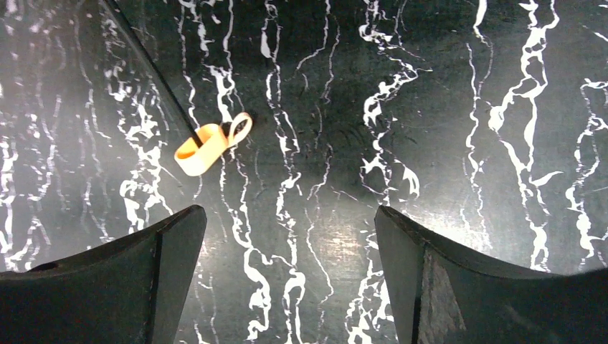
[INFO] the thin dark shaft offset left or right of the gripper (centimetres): left: 13.5
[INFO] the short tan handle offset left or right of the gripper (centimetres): left: 6.1
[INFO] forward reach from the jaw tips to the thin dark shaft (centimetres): 19.5
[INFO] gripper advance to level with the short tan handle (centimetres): 15.2
